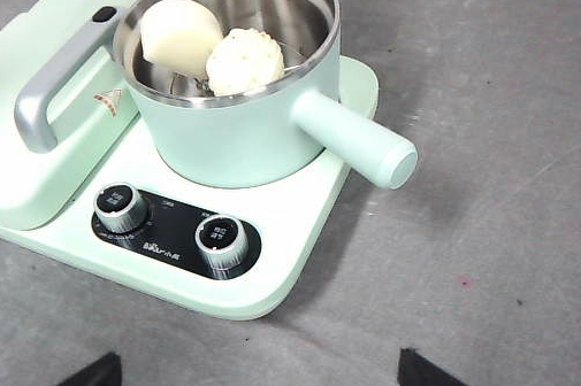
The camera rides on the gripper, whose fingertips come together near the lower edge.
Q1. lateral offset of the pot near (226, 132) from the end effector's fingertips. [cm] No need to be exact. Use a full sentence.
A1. In the left-right direction, the pot near (226, 132) is displaced from the claw by 2 cm to the left.

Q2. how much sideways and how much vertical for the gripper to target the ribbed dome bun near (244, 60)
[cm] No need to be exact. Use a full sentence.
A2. Along its own axes, the gripper should go toward the ribbed dome bun near (244, 60) by 1 cm to the left and 6 cm up.

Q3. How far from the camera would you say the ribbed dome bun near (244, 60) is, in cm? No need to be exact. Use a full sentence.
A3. From the lens, the ribbed dome bun near (244, 60) is about 34 cm away.

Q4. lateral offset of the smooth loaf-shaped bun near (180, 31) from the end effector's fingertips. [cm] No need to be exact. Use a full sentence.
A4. For the fingers to line up with the smooth loaf-shaped bun near (180, 31), the hand should shift 6 cm to the left.

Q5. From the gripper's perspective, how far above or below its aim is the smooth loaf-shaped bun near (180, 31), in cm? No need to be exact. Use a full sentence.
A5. From the hand camera's perspective, the smooth loaf-shaped bun near (180, 31) is offset from the gripper centerline by 8 cm up.

